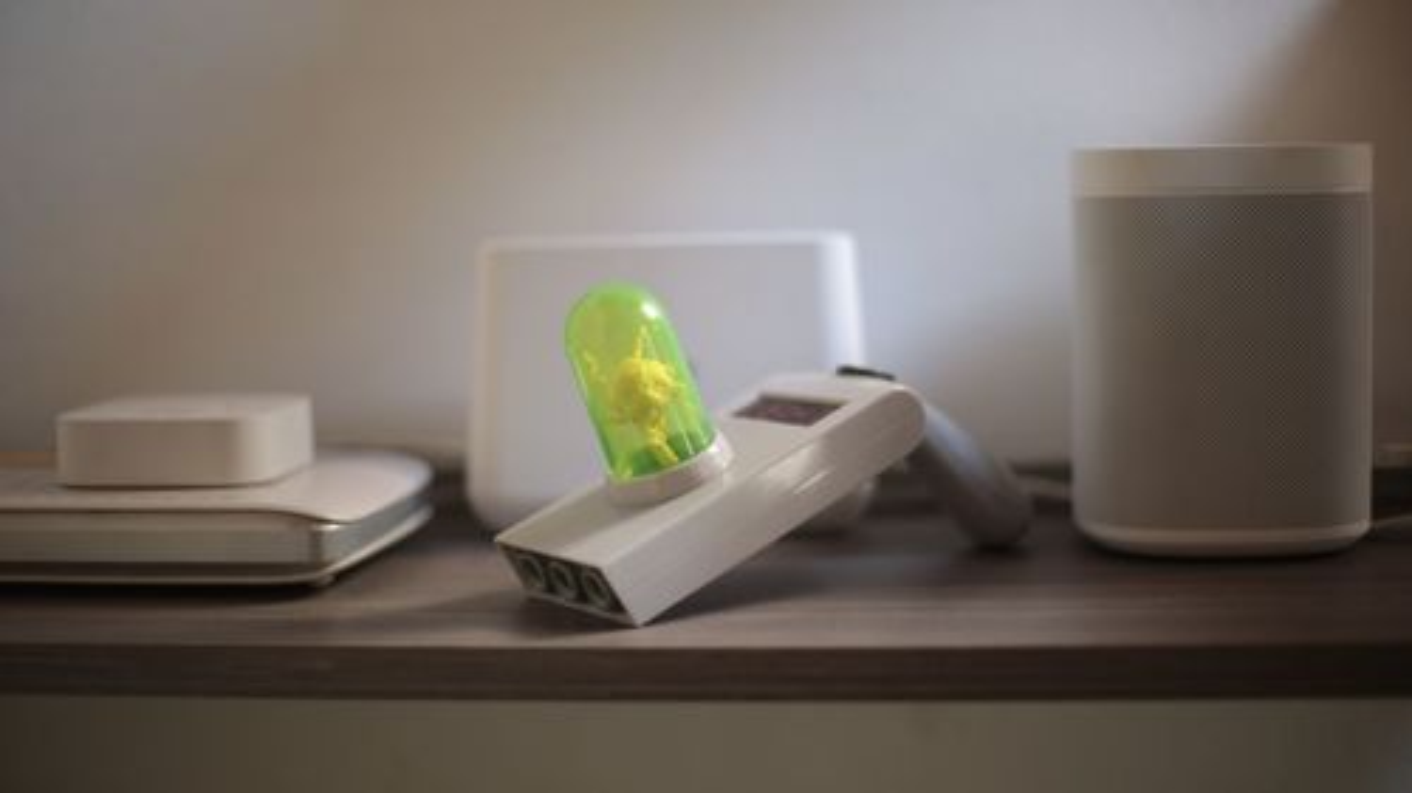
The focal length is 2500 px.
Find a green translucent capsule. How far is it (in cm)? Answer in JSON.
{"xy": [639, 393], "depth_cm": 94.7}
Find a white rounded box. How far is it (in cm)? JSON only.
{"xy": [1224, 348], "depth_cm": 95.2}
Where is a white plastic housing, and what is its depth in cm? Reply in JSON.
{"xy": [713, 512], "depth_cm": 91.6}
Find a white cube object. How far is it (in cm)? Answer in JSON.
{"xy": [184, 441], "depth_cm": 99.0}
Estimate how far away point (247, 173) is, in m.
1.141
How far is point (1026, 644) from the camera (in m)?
0.847
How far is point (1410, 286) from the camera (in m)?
1.089
